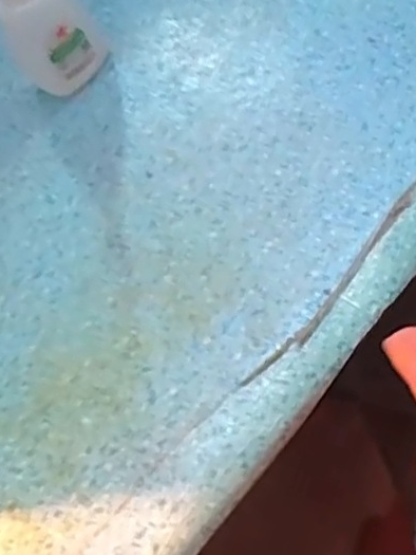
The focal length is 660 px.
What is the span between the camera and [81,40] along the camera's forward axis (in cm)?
27.1

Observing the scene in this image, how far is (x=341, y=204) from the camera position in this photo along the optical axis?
24.6 centimetres

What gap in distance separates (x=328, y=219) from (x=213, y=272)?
0.156 ft

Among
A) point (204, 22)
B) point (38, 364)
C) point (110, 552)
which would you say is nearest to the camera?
point (110, 552)

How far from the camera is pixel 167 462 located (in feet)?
0.757

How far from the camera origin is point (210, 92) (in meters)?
0.274

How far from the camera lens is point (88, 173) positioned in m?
0.273

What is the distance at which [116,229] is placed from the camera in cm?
26.2

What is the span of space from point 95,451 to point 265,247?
0.298ft

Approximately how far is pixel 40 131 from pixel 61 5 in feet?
0.170

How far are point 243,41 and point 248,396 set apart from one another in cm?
15.0

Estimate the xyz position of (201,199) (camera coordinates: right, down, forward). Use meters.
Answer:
(-0.002, -0.031, 0.259)

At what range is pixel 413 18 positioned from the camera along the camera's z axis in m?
0.265

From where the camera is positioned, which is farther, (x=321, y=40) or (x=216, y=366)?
(x=321, y=40)

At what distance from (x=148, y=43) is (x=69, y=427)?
0.160m

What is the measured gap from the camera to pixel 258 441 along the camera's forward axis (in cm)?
22.6

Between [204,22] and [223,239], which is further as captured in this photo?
[204,22]

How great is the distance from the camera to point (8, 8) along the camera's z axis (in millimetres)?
247

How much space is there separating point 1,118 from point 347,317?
0.167m

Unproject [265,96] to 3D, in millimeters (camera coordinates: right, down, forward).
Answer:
(24, -75, 268)

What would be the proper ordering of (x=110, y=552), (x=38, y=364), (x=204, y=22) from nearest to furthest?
(x=110, y=552) < (x=38, y=364) < (x=204, y=22)

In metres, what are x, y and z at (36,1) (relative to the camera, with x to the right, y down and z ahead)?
(-0.061, -0.102, 0.249)

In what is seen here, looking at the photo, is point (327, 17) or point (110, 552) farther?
point (327, 17)
